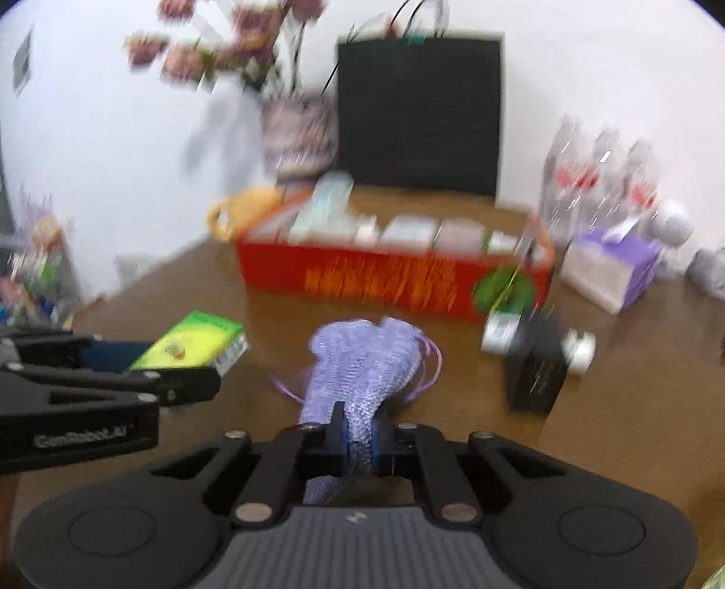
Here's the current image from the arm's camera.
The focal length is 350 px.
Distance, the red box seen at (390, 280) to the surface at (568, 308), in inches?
8.3 inches
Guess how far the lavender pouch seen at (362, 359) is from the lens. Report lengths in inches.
6.5 inches
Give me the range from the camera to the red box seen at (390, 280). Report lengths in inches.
12.9 inches
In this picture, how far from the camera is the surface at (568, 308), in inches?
13.7 inches
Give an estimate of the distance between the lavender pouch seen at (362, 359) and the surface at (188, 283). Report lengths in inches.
13.3 inches
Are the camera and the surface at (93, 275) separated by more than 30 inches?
Yes
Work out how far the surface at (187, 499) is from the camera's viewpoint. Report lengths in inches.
2.0 inches
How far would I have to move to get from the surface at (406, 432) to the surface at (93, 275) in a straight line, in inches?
63.1 inches
